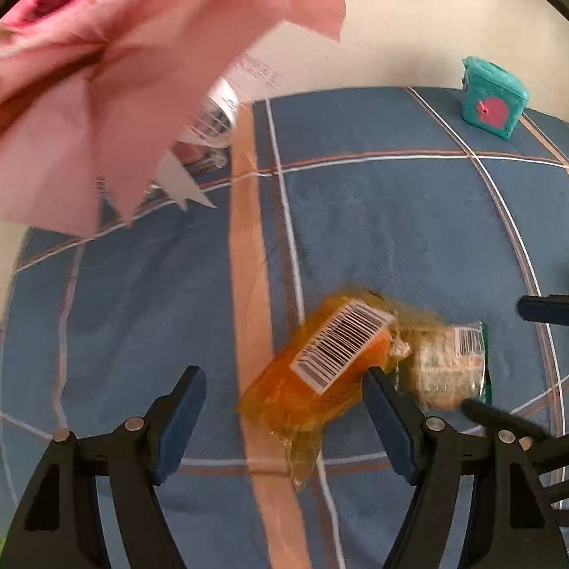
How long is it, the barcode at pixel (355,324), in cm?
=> It's about 4.5 cm long.
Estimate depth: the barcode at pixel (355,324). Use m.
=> Close to 0.115 m.
